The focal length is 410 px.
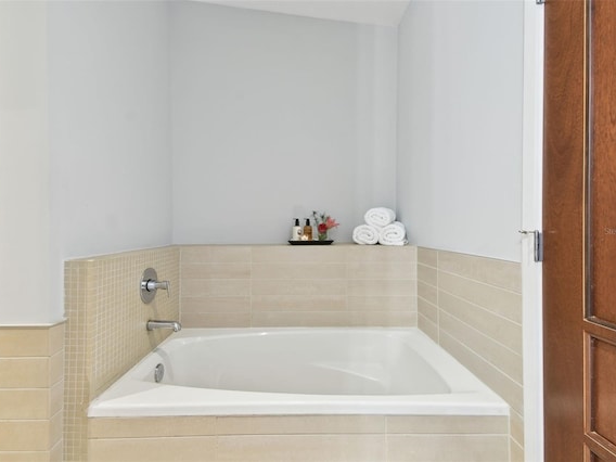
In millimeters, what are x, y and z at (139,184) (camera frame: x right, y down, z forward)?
(-819, -224, 1981)

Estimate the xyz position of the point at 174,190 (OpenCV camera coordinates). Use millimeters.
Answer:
(-831, -252, 2533)

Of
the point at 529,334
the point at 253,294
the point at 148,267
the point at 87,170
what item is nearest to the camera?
the point at 529,334

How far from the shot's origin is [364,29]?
263 cm

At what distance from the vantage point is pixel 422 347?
1.95 metres

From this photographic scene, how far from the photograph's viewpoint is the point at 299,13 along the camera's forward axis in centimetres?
248

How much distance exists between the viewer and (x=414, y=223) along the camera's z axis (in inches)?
89.2

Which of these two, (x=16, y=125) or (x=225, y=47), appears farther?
(x=225, y=47)

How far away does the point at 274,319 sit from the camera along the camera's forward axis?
2.29 m

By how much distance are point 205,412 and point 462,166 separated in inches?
51.1

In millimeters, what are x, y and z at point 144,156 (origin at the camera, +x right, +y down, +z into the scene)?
(-822, -374, 2053)

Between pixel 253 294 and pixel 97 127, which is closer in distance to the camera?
pixel 97 127

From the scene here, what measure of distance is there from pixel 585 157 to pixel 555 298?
36 cm

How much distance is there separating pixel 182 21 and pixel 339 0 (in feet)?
3.24

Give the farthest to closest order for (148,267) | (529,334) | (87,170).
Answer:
(148,267) > (87,170) > (529,334)

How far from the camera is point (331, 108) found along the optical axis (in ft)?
8.59

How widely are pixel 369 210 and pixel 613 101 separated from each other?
1585 mm

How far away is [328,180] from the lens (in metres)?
2.62

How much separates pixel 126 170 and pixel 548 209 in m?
1.63

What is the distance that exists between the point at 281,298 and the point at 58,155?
1341 mm

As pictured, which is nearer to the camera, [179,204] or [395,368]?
[395,368]

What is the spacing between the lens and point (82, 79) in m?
1.46

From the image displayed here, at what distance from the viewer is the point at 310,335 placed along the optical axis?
2.21m
